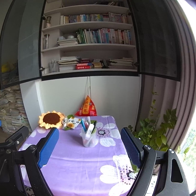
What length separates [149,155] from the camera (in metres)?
0.062

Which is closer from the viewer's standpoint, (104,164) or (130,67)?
(104,164)

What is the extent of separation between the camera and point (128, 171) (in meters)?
0.274

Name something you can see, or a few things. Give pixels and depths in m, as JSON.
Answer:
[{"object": "translucent white plastic cup", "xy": [89, 139], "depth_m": 0.403}]

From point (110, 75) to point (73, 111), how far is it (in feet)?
1.689

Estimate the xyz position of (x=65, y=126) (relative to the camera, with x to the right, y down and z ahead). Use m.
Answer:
(-0.205, 0.181, 0.541)

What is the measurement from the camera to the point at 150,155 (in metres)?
0.062

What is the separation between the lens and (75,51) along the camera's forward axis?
1052 millimetres

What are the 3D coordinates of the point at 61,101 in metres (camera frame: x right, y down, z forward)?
(-0.367, 0.036, 0.898)

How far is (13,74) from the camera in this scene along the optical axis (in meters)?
0.761

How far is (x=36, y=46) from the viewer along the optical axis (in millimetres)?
685

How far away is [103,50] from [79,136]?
1032 millimetres

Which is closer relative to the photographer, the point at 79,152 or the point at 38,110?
the point at 79,152

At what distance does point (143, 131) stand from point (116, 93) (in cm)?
46.5

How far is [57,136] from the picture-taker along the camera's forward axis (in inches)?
4.04

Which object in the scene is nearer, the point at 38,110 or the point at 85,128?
the point at 85,128

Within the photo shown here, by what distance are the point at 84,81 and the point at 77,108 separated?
11.04 inches

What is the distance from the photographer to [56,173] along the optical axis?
25.3cm
